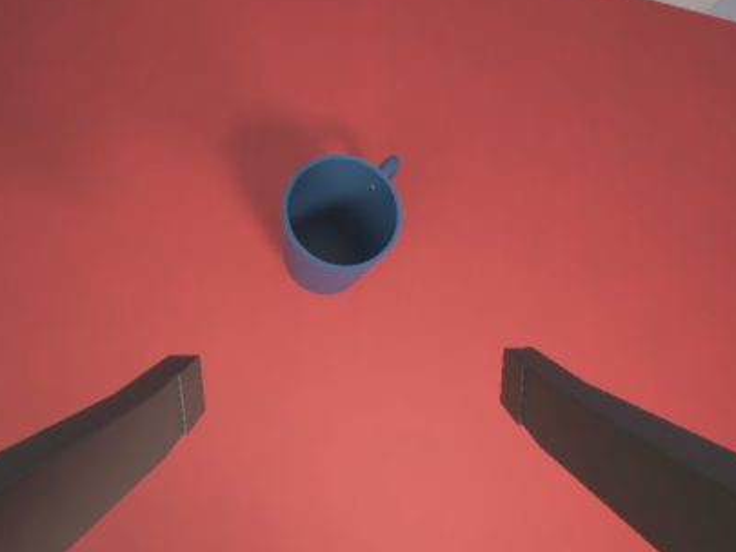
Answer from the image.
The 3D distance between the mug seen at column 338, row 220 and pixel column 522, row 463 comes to 27.1 centimeters.
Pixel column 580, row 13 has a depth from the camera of 45.0 centimeters.
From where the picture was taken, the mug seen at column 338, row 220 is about 34.5 centimeters away.
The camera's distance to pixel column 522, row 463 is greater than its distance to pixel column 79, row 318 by 5.1 centimeters.
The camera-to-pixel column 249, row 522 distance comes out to 29.2 centimeters.
